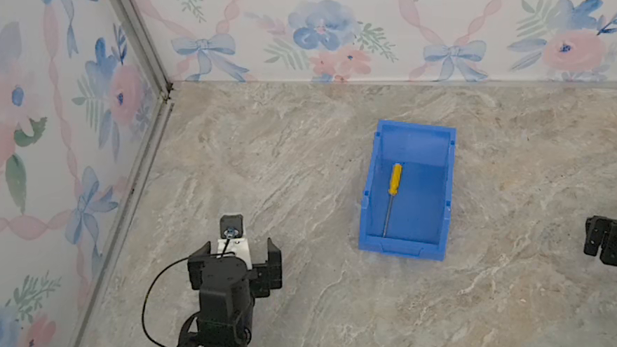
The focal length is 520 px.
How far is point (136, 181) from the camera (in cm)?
111.3
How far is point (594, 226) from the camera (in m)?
0.815
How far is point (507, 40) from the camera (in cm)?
117.3
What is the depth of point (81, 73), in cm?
95.4
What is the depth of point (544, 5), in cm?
109.8
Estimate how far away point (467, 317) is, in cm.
88.7
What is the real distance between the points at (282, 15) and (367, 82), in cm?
25.1
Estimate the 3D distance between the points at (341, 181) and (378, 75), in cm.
30.9
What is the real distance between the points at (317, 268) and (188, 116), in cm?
48.1
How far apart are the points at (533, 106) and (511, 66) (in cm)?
11.2
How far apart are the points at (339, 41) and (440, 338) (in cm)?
65.6
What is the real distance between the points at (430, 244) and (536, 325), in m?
0.221
